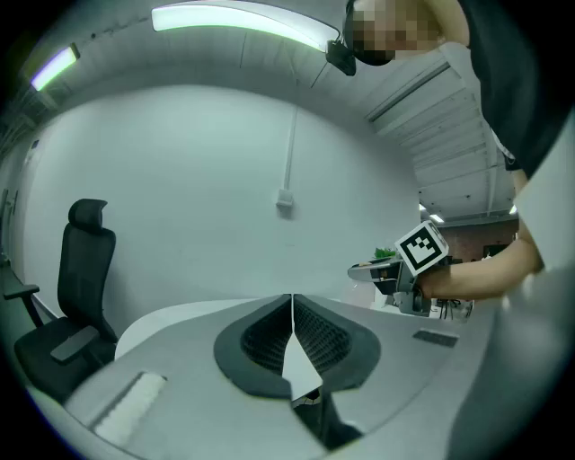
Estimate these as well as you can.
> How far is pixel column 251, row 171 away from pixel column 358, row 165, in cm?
Around 91.0 centimetres
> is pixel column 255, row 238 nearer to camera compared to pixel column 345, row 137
Yes
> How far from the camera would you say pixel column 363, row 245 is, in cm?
Around 97.3 centimetres
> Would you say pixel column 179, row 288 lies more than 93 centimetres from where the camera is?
No
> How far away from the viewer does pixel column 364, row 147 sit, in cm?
Around 110.5 centimetres
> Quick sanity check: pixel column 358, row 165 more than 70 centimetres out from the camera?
Yes
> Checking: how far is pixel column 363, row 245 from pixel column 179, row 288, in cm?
Around 124.6 centimetres
